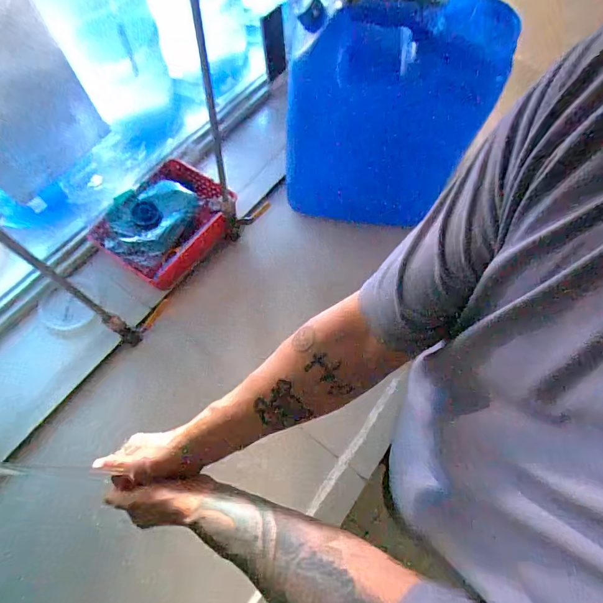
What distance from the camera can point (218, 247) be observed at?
32.27 inches

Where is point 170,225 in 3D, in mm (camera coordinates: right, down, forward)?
(-280, -162, 820)

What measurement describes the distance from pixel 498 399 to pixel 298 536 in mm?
213

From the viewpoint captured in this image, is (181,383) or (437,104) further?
(181,383)

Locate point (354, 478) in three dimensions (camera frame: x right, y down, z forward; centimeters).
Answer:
(9.3, 31.3, 67.6)

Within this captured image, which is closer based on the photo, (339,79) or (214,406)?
(214,406)

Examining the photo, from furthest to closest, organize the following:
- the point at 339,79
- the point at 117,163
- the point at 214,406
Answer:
the point at 117,163 > the point at 339,79 > the point at 214,406

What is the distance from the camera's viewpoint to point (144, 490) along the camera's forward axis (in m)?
0.426

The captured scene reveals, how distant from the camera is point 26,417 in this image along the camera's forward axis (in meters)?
0.728

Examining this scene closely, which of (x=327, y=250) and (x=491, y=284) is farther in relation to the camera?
(x=327, y=250)

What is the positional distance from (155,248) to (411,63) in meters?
0.580

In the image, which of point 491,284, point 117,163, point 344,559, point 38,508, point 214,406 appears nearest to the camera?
point 491,284

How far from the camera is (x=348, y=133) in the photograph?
67.5 centimetres

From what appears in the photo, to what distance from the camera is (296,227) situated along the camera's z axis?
0.855 meters

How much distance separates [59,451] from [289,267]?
1.950 ft

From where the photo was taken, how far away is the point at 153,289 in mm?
795

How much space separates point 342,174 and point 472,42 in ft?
0.986

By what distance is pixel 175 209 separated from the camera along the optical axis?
824 millimetres

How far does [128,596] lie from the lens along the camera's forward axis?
68.5 cm

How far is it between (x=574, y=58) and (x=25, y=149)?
2.355 feet

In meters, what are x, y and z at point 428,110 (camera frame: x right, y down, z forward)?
(0.209, -0.315, 0.635)

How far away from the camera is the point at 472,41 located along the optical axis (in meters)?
0.526

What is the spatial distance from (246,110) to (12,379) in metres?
0.813
